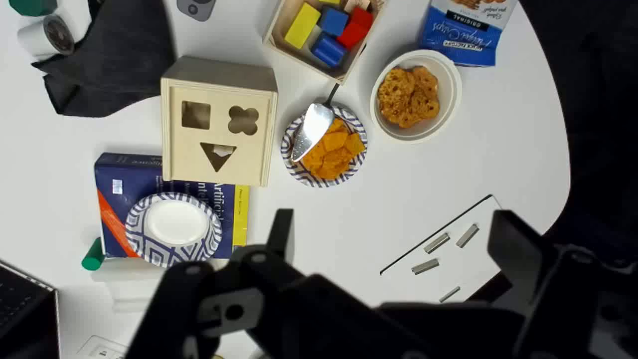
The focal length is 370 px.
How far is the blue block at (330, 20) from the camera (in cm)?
51.2
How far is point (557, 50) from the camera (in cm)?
137.7
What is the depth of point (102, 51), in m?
0.51
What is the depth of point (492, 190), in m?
0.77
